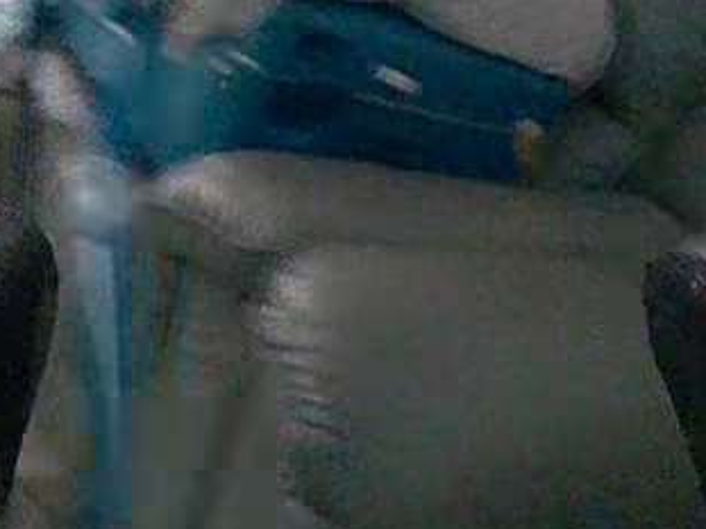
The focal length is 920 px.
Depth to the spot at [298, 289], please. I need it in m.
Close to 0.644m.
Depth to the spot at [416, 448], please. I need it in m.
Close to 0.575m.
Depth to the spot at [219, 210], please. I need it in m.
Close to 0.744m.
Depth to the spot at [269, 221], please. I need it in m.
Close to 0.723m.
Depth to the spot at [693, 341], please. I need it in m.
Close to 0.094m.
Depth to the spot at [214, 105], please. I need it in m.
Close to 0.836m.
